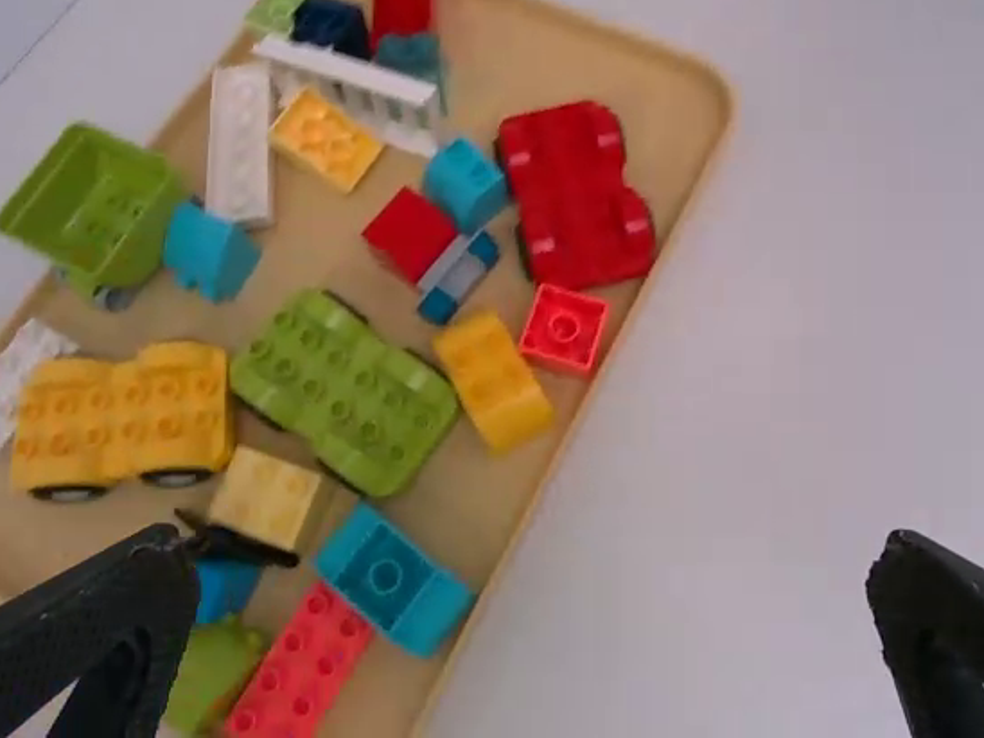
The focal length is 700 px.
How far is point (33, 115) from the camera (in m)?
0.395
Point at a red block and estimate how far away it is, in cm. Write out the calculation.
Position in the image: (298, 679)
Edges: (269, 654), (335, 697)
Size in the image = √((335 − 269)² + (697 − 654)²) = 79 px
Real size ≈ 3.2 cm
Distance = focal length × real size ÷ size in the image = 700 × 3.2 ÷ 79 = 28.4 cm
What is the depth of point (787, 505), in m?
0.296
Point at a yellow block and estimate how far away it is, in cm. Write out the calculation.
Position in the image: (501, 395)
Edges: (459, 323), (527, 439)
Size in the image = √((527 − 459)² + (439 − 323)²) = 134 px
Real size ≈ 5.9 cm
Distance = focal length × real size ÷ size in the image = 700 × 5.9 ÷ 134 = 30.8 cm
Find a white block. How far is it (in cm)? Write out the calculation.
Position in the image: (237, 191)
Edges: (209, 144), (266, 144)
Size in the image = 266 − 209 = 57 px
Real size ≈ 3.1 cm
Distance = focal length × real size ÷ size in the image = 700 × 3.1 ÷ 57 = 38.1 cm
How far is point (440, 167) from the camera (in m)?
0.330
